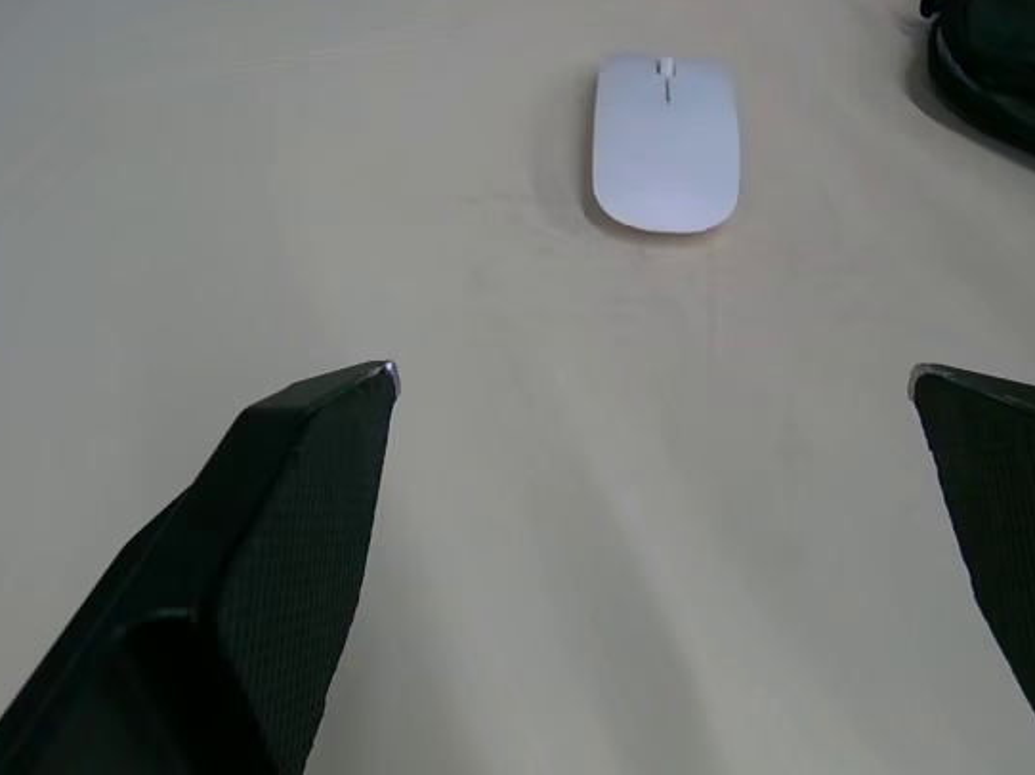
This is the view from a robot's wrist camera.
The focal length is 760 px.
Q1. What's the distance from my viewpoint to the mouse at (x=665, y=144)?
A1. From the lens, the mouse at (x=665, y=144) is about 11in away.

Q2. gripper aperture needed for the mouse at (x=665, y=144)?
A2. The breadth of the mouse at (x=665, y=144) is about 2in.

